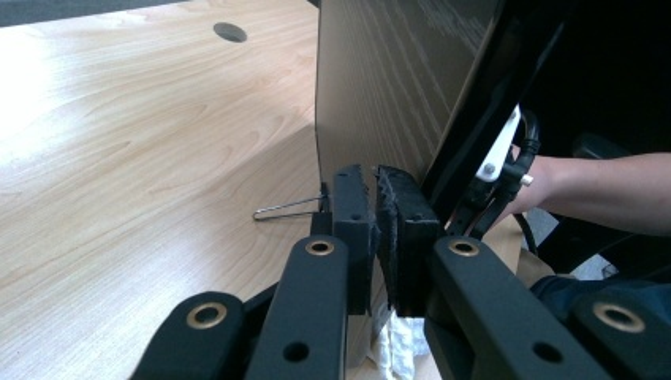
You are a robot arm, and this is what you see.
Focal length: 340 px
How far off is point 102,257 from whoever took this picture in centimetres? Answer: About 25.1 centimeters.
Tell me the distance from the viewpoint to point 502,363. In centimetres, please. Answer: About 4.8 centimeters.
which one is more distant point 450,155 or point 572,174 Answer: Point 572,174.
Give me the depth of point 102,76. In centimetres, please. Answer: About 35.6 centimeters.
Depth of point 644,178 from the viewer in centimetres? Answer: About 33.2 centimeters.
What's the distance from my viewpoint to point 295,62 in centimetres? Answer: About 52.2 centimeters.
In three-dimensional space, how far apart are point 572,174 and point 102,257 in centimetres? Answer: About 39.9 centimeters.
